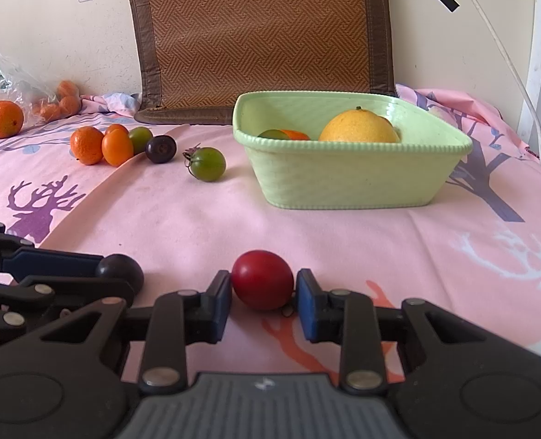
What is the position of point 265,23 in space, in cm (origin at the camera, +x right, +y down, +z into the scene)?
(-0.6, -27.8, 43.3)

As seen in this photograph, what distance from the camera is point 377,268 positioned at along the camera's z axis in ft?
0.611

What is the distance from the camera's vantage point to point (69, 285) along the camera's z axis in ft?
0.400

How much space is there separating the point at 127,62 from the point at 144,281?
48.3 cm

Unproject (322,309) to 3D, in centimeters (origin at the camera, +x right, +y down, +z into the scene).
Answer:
(1.6, 2.8, 10.4)

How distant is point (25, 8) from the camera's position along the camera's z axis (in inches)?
17.84

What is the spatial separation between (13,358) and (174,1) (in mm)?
536

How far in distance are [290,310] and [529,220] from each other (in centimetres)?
21.7

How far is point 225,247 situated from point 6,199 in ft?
0.725

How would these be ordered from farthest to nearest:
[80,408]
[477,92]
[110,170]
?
[477,92] → [110,170] → [80,408]

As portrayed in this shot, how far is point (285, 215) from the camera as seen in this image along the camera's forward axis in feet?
0.761

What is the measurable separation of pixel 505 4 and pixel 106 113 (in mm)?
694

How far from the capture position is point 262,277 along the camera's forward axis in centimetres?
14.0

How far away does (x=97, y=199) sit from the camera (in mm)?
240

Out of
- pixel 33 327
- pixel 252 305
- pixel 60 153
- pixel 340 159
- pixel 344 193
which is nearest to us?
pixel 33 327

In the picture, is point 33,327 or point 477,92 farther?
point 477,92

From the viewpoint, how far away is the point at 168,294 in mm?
99

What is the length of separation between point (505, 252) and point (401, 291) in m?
0.092

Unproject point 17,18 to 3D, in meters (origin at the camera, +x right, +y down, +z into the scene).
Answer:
(-0.512, -0.398, 0.464)

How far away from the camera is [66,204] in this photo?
24.2 cm

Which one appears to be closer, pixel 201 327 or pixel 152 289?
pixel 201 327

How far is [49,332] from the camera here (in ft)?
0.224

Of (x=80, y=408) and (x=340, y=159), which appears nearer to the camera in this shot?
(x=80, y=408)
